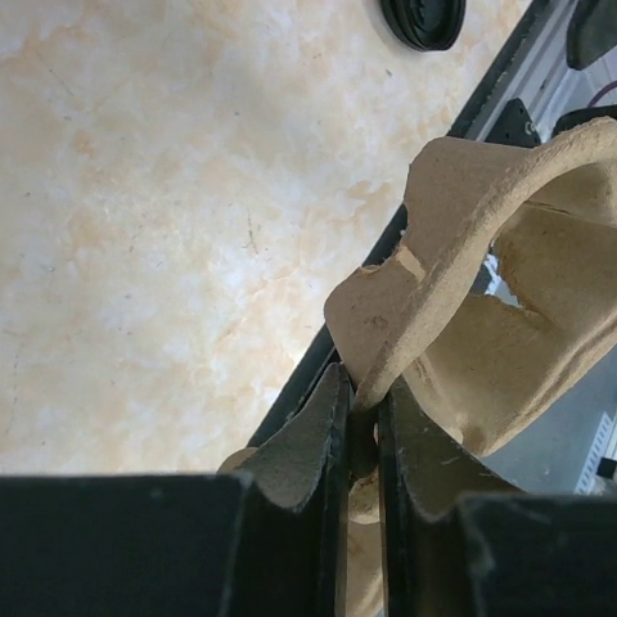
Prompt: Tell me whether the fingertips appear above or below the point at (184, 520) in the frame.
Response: Above

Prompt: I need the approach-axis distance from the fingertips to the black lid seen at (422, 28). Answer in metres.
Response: Around 0.407 metres

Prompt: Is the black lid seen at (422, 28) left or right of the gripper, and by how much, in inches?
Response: 1.9 inches right

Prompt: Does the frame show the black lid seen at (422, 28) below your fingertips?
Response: No

